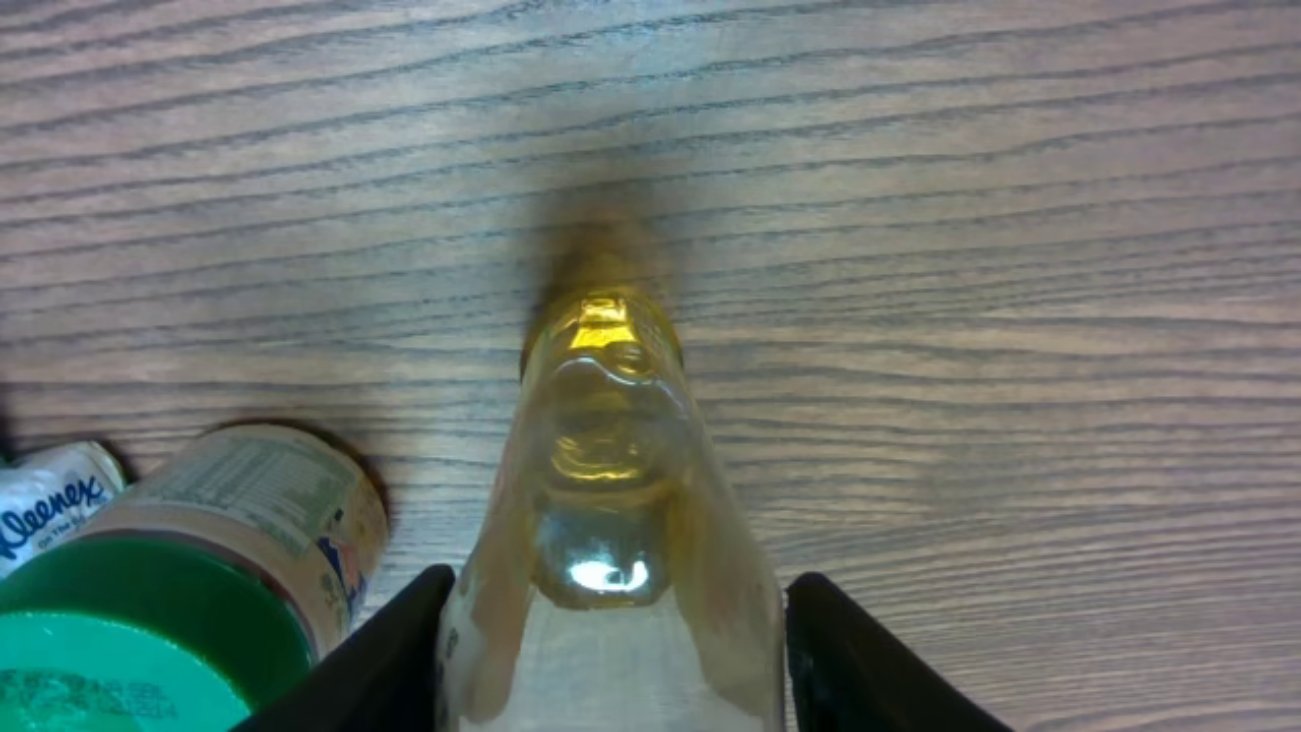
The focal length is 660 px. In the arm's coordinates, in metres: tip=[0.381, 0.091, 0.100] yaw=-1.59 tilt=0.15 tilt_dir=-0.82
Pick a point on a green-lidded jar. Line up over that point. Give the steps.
Green-lidded jar: at (151, 641)
Spot straight below the gripper: (607, 368)
Error right in the picture ≈ -0.086 m
Error up in the picture ≈ -0.021 m
Picture right, in the arm's axes = (cos(yaw), sin(yaw)) = (cos(-1.59), sin(-1.59)) = (-0.019, -1.000)
Picture up, in the arm's axes = (-sin(yaw), cos(yaw)) = (1.000, -0.019)
Move = error right × picture right + error up × picture up = -0.086 × (-0.019, -1.000) + (-0.021) × (1.000, -0.019) = (-0.019, 0.086) m
New position = tip + move = (0.381, 0.091) + (-0.019, 0.086) = (0.362, 0.177) m
Distance to move = √((-0.019)² + 0.086²) = 0.088 m
Already lined up (within 0.02 m)? 0.088 ≥ 0.02, so no
